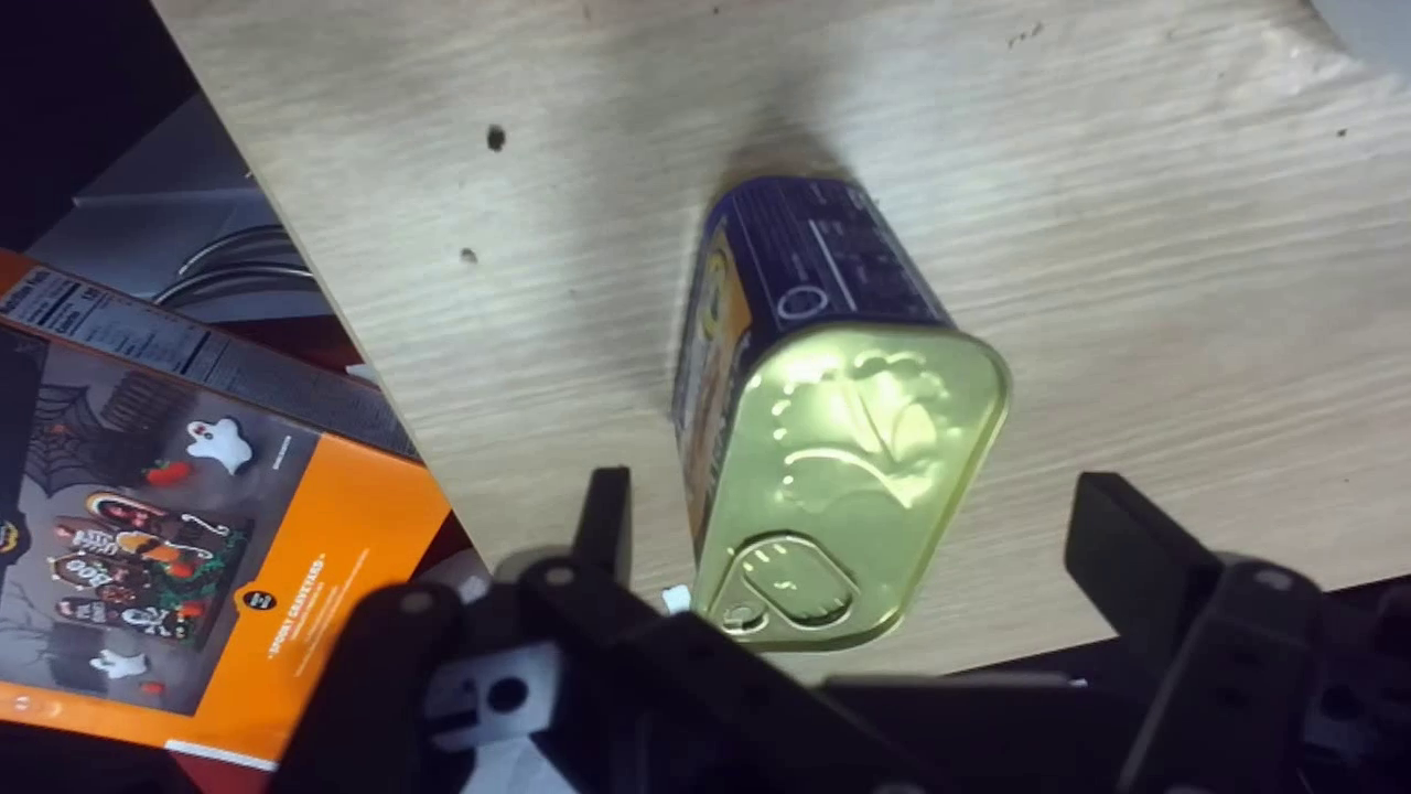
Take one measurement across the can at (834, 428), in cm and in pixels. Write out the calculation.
Physical size ≈ 11.0 cm
Opposite edges: (795, 651), (874, 204)
Size in pixels = √((874 − 795)² + (651 − 204)²) = 454 px
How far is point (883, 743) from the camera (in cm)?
7.6
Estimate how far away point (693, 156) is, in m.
0.201
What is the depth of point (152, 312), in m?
0.399
